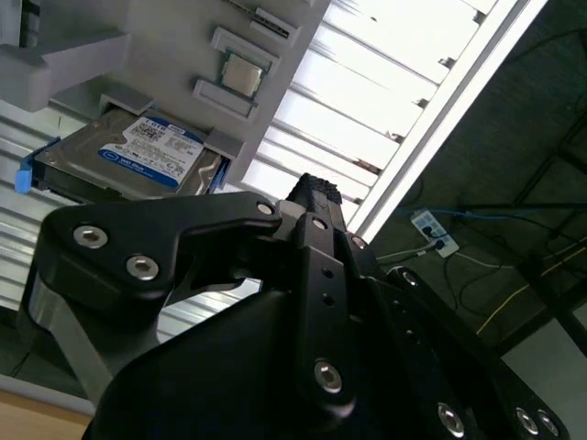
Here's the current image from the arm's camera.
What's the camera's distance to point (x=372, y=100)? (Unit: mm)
~345 mm
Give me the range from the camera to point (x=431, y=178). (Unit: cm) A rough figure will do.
~128 cm
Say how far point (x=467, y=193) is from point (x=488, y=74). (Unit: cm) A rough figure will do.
~107 cm
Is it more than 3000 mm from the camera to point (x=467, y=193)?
nope
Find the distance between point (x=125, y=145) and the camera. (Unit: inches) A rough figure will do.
~11 in
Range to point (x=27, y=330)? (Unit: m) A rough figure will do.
~0.08 m
